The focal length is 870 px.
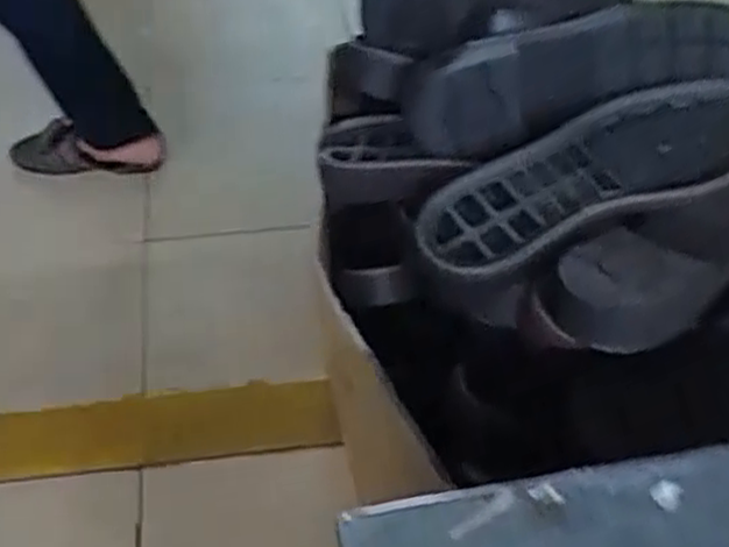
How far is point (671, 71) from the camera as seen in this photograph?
63.9 centimetres

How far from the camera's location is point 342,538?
0.33m

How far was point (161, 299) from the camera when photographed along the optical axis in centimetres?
136.0

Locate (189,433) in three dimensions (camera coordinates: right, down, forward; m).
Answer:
(-0.230, 0.210, 1.144)

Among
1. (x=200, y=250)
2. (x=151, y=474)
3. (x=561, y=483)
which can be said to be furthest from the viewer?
(x=200, y=250)

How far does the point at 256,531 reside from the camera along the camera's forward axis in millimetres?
1093

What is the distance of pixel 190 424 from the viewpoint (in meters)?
1.15

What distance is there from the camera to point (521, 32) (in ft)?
2.02

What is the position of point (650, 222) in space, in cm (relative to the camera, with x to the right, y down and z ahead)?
(19.1, -3.4, 59.0)

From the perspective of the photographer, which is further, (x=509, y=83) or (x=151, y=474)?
(x=151, y=474)

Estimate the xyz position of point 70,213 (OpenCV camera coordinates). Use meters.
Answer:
(-0.487, -0.099, 1.440)

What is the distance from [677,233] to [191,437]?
742mm

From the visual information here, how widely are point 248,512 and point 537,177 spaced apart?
662 millimetres

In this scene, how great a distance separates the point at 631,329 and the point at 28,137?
1.27 m

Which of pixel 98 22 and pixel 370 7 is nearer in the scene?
pixel 370 7

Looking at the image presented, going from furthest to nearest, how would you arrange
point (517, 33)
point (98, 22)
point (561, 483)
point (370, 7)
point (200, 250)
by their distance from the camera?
point (98, 22) → point (200, 250) → point (370, 7) → point (517, 33) → point (561, 483)

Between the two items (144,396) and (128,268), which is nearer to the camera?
(144,396)

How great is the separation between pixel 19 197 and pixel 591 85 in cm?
112.9

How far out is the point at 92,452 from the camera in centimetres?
111.4

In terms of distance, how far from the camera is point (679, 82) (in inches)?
25.19

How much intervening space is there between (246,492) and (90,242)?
562 mm

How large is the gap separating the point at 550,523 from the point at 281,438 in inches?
32.22

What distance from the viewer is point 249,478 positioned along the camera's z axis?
1.11 meters
